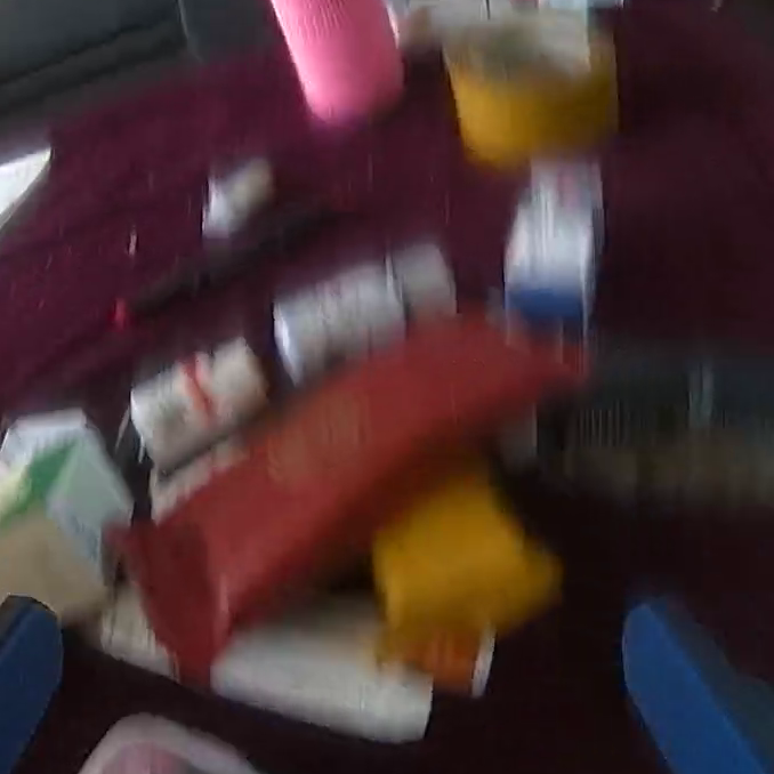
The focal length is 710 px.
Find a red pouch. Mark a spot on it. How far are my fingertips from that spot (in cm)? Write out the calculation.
Where the fingertips would meet: pixel (345, 606), depth ≈ 12.9 cm
Red pouch: pixel (364, 441), depth ≈ 22.7 cm
Forward = object depth − fingertip depth = 22.7 − 12.9 = 9.8 cm
Right of the fingertips ≈ 0.7 cm
Down from the fingertips ≈ -2.7 cm
Straight-line distance = √(forward² + right² + down²) = √(9.8² + 0.7² + (-2.7)²) = 10.2 cm
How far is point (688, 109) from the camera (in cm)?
37.8
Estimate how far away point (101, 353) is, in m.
0.388
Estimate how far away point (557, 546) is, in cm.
23.6
